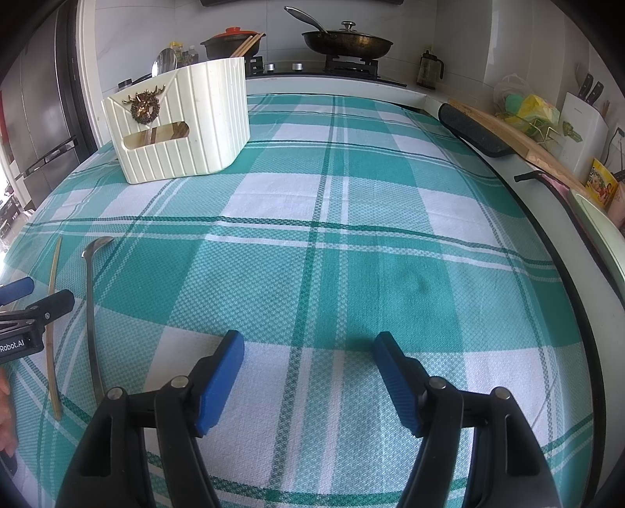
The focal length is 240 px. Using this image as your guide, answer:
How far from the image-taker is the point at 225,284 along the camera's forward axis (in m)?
0.144

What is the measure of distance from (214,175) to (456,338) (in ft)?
0.864

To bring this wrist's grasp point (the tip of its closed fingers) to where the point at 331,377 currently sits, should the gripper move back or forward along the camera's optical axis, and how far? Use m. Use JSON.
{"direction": "back", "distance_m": 0.020}

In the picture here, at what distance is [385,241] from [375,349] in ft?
0.284

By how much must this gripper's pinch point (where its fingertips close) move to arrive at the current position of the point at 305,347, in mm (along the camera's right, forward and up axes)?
(-2, -10, -3)

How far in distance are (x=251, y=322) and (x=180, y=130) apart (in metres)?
0.206

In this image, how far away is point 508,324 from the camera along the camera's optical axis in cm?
12.3

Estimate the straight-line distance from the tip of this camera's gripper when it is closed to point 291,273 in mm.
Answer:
42

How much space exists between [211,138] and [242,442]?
0.250m

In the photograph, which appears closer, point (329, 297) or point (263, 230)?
point (329, 297)

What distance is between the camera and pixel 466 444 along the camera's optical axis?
79 millimetres

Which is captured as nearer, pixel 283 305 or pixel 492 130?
pixel 283 305

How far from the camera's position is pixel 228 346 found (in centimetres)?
9.7

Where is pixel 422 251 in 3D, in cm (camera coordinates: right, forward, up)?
(8.4, 16.3, 1.4)

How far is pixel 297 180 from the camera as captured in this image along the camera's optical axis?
220 mm

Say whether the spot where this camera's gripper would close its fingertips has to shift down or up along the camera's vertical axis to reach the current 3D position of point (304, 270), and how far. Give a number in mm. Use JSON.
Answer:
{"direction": "up", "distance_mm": 36}

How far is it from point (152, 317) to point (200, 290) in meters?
0.037

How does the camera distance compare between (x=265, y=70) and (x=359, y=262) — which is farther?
(x=265, y=70)

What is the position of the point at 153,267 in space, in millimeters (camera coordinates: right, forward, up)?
(-114, 151, 2)

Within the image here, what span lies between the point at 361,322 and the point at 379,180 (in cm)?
16.0

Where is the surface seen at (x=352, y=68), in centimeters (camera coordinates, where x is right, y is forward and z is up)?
(15.1, 58.9, 68.4)

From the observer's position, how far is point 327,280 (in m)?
0.147

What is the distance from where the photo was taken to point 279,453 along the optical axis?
8.5 centimetres

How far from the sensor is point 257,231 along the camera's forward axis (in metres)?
0.173

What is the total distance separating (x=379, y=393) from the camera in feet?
0.339

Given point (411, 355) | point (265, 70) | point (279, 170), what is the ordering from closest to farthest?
point (411, 355)
point (279, 170)
point (265, 70)

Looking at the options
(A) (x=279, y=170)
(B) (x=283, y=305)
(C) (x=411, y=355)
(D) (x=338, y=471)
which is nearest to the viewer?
(D) (x=338, y=471)
